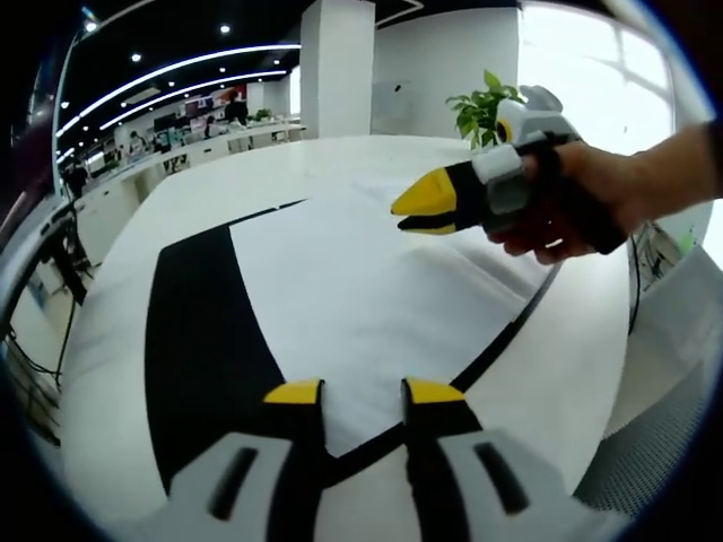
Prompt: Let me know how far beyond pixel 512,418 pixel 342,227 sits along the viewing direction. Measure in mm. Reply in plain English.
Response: Around 160 millimeters deeper.

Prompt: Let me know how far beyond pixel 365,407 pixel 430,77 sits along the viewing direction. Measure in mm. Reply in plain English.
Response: Around 2096 millimeters deeper.

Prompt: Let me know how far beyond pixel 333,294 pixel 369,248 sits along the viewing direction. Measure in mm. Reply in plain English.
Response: Around 46 millimeters deeper.

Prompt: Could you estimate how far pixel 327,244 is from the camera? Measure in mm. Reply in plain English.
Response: Approximately 239 millimeters.

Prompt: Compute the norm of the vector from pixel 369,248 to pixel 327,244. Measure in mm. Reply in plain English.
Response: 44 millimeters

